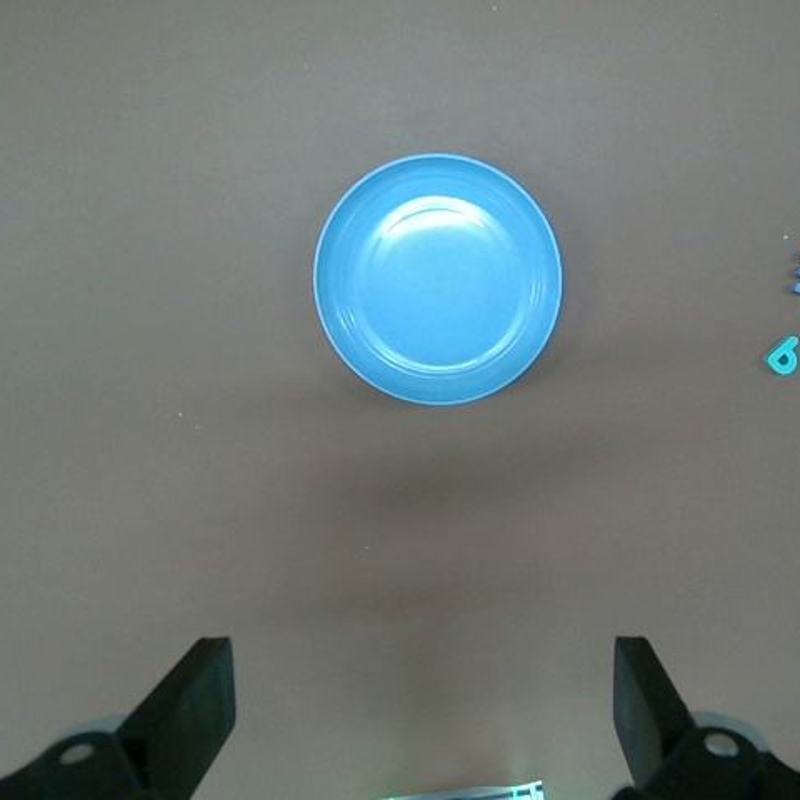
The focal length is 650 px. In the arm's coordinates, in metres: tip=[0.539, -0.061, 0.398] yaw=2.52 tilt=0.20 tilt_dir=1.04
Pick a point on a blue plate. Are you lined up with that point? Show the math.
Blue plate: at (437, 265)
Where the gripper would land: (445, 348)
Gap right in the picture ~ -0.005 m
Gap up in the picture ~ 0.067 m
Picture right, in the arm's axes = (cos(yaw), sin(yaw)) = (cos(2.52), sin(2.52)) = (-0.813, 0.582)
Picture up, in the arm's axes = (-sin(yaw), cos(yaw)) = (-0.582, -0.813)
Move = gap right * picture right + gap up * picture up = -0.005 * (-0.813, 0.582) + 0.067 * (-0.582, -0.813) = (-0.035, -0.057) m
New position = tip + move = (0.539, -0.061) + (-0.035, -0.057) = (0.504, -0.118) m
Length of the move = sqrt((-0.035)**2 + (-0.057)**2) = 0.067 m
Lined up (within 0.02 m)? 0.067 >= 0.02, so no
